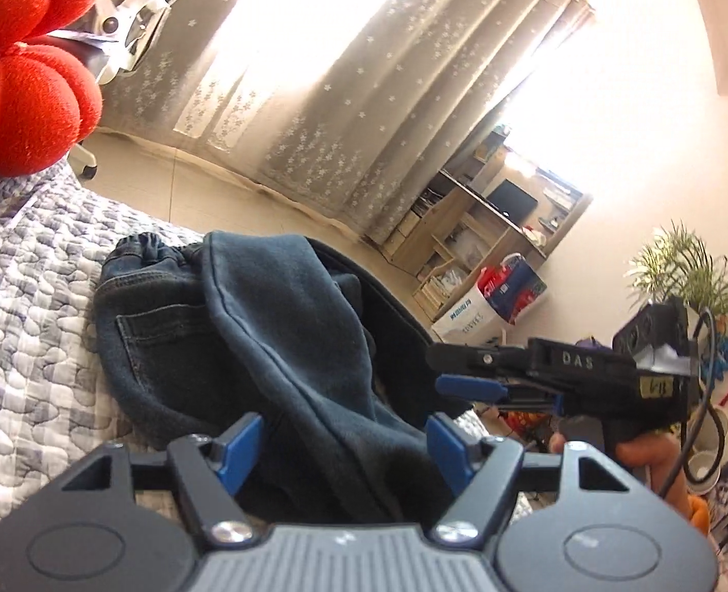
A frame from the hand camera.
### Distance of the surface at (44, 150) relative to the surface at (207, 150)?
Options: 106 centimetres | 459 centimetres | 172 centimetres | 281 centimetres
172 centimetres

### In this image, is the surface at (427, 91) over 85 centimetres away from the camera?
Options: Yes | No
Yes

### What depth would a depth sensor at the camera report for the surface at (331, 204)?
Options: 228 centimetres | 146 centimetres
228 centimetres

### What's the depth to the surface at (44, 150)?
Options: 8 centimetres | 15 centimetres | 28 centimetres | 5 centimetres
28 centimetres

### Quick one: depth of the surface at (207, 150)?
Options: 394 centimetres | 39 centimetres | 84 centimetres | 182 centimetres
182 centimetres

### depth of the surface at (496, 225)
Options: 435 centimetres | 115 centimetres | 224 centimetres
224 centimetres

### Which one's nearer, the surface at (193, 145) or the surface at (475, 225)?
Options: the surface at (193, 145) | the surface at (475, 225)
the surface at (193, 145)

